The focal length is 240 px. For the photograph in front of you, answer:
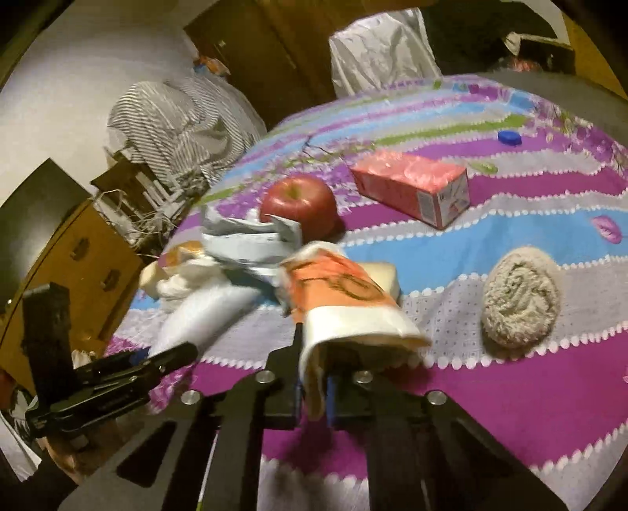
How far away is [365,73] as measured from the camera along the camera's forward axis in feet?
3.308

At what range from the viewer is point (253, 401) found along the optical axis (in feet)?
0.213

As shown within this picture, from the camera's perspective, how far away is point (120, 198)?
1019 mm

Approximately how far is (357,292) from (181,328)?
0.153m

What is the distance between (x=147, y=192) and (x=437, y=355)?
1580 mm

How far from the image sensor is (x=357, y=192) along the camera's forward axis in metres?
0.263

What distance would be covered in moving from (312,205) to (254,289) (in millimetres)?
81

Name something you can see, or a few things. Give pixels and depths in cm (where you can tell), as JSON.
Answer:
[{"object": "crumpled white printed wrapper", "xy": [251, 239], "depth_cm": 17.1}, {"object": "pink box", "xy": [412, 184], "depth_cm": 17.7}, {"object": "rolled beige towel", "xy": [522, 298]}, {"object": "blue cap", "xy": [509, 137]}, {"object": "red apple", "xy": [300, 200], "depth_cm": 18.6}]

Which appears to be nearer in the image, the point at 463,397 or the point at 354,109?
the point at 463,397

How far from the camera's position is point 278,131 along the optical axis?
0.806 m

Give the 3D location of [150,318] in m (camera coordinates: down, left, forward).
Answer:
(0.067, 0.216, 0.261)

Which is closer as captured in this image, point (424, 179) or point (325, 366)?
point (325, 366)

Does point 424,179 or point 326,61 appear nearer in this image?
point 424,179

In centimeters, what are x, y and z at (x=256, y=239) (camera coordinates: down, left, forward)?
(-2.1, 4.0, 16.9)

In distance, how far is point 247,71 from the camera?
69.19 inches

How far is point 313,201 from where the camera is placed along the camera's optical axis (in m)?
0.184

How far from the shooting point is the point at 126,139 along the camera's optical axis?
99.9 cm

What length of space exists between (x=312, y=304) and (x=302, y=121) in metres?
0.879
